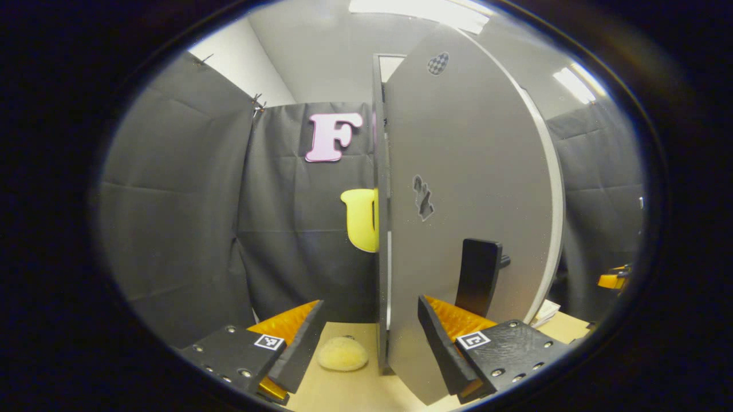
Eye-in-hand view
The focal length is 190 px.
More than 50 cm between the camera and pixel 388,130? no
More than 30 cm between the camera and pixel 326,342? yes
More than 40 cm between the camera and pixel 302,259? yes
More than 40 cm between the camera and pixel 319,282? yes
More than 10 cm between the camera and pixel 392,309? yes
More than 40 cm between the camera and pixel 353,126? yes
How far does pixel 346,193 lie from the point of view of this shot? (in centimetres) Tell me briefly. Pixel 346,193 lies at roughly 84.6 cm from the camera.
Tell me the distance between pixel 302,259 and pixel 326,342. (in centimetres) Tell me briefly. As the crow flies, pixel 302,259 to pixel 326,342 is 47.8 cm.
